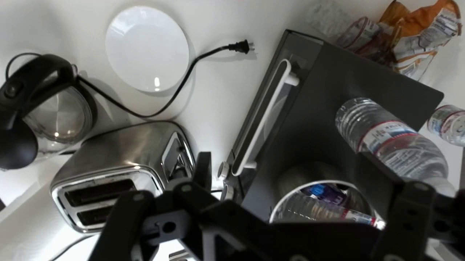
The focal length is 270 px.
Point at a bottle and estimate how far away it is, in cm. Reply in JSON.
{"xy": [446, 121], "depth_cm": 47.2}
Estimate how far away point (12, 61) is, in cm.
57.1
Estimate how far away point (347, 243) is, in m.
0.085
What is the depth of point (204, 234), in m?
0.096
